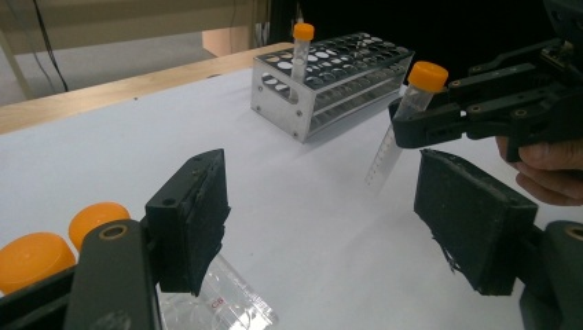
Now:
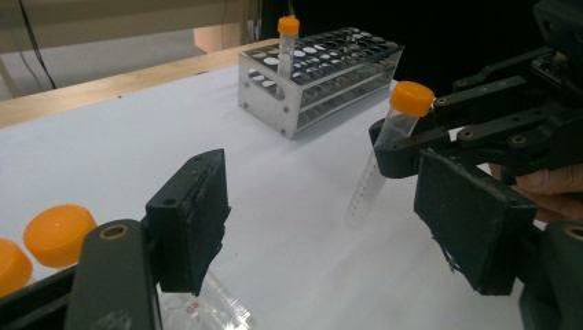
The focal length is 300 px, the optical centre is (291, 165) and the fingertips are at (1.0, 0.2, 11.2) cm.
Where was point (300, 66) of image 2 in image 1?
[312, 70]
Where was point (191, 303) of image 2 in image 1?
[216, 298]
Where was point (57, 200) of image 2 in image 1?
[74, 200]
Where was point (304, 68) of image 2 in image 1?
[317, 72]
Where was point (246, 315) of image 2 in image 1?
[269, 310]
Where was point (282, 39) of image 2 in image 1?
[296, 44]
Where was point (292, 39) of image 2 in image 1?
[306, 44]
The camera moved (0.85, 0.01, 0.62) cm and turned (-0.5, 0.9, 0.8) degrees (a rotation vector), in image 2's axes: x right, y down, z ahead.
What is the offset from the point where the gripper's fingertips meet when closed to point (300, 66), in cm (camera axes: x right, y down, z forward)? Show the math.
Same point in image 1: (312, 70)
Lens distortion: small
Corrected for the turn = (312, 70) rotated by (0.5, -0.9, -0.8) degrees = (306, 67)
Shift in x = 306 - 300 = 6 px, too small to triangulate
Estimated depth ≈ 35.4 cm
Right of the camera = (x - centre x) · depth / focal length = (300 - 291) · 35.4 / 300 = 1.1 cm
Down from the camera = (y - centre y) · depth / focal length = (66 - 165) · 35.4 / 300 = -11.7 cm
From the fingertips = (right, down, depth) - fingertips = (1.1, -11.7, 35.4) - (1.0, 0.2, 11.2) = (0.1, -11.9, 24.2) cm
Between the fingers? no
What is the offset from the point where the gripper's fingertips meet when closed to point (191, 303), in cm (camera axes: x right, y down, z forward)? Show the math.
Same point in image 1: (216, 298)
Lens distortion: small
Corrected for the turn = (216, 298) rotated by (0.5, -0.9, -0.8) degrees = (213, 296)
Shift in x = 213 - 191 = 22 px
Pixels from centre = 213 - 291 = -78 px
Depth = (focal length · move right - pixels from centre · move ahead) / shift = (300 · 0.85 - (-78) · 0.62) / 22 = (255 - (-48.36)) / 22 = 303.36 / 22 = 13.8 cm
Right of the camera = (x - centre x) · depth / focal length = (191 - 291) · 13.8 / 300 = -4.6 cm
Down from the camera = (y - centre y) · depth / focal length = (303 - 165) · 13.8 / 300 = 6.3 cm
From the fingertips = (right, down, depth) - fingertips = (-4.6, 6.3, 13.8) - (1.0, 0.2, 11.2) = (-5.6, 6.1, 2.6) cm
Between the fingers? no
